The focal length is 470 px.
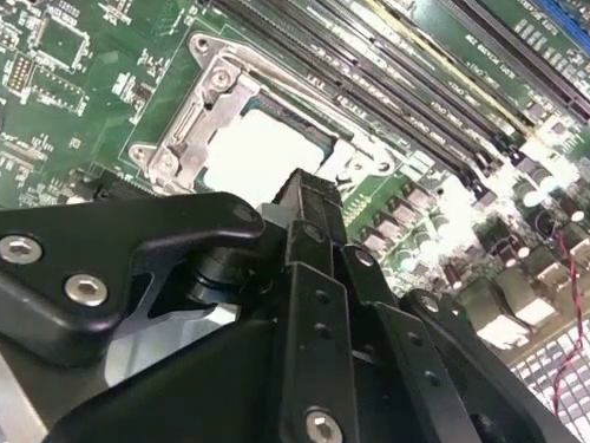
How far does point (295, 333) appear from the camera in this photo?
80 mm

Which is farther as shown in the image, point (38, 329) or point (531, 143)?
point (531, 143)

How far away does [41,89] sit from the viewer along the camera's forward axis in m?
0.189

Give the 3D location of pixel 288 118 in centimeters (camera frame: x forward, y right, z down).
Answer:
(19.7, -0.3, -4.3)

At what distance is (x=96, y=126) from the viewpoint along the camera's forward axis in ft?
0.655

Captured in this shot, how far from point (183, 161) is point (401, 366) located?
0.146 m

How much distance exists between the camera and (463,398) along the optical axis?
0.104 meters

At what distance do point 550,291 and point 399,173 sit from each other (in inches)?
4.07

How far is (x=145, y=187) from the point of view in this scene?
21.8 centimetres

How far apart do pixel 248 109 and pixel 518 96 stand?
0.376ft

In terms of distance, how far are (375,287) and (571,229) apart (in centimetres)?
16.5

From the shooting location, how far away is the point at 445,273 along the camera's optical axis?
0.257 m

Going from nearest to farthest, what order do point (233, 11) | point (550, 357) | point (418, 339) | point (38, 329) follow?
point (38, 329), point (418, 339), point (233, 11), point (550, 357)

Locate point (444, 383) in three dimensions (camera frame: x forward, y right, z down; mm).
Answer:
(86, 27, 30)

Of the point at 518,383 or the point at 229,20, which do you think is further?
the point at 229,20

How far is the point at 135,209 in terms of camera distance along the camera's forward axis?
0.095 meters

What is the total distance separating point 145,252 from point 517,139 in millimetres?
174

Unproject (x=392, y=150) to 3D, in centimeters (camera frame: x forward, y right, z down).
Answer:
(21.2, 4.4, -3.2)

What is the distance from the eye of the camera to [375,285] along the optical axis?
119 millimetres

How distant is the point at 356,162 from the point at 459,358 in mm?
120

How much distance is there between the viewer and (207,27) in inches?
7.03

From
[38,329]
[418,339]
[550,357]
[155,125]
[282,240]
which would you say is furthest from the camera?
[550,357]

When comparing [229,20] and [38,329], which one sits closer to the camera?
[38,329]
